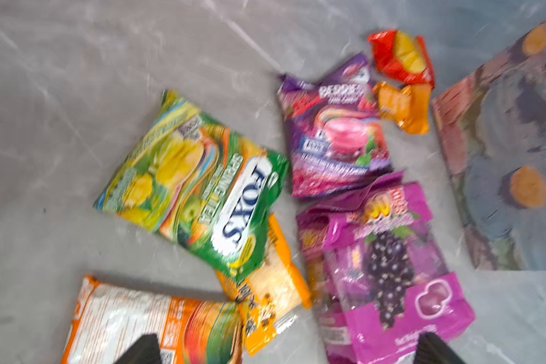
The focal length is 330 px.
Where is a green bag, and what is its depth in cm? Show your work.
Pixel: (196, 186)
Edge pixels: (133, 148), (268, 232)
Apparent size = √((268 - 133)² + (232 - 148)²) = 159 px
True size ≈ 15.1 cm
Depth = focal length · true size / apparent size = 330 · 15.1 / 159 = 31.3 cm
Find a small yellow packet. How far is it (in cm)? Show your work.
Pixel: (272, 289)
Edge pixels: (232, 298), (298, 269)
Apparent size = √((298 - 232)² + (298 - 269)²) = 72 px
True size ≈ 6.7 cm
Depth = focal length · true size / apparent size = 330 · 6.7 / 72 = 30.7 cm
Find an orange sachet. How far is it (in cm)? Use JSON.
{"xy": [402, 106], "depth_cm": 42.5}
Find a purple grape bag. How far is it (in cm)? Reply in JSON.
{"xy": [385, 279], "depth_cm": 30.3}
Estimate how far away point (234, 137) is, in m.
0.34
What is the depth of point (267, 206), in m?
0.33
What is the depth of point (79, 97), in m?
0.34
